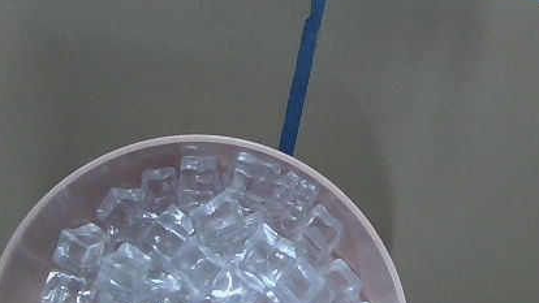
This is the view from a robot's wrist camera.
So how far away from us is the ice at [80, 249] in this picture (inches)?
12.8 in
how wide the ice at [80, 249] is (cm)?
2.3 cm
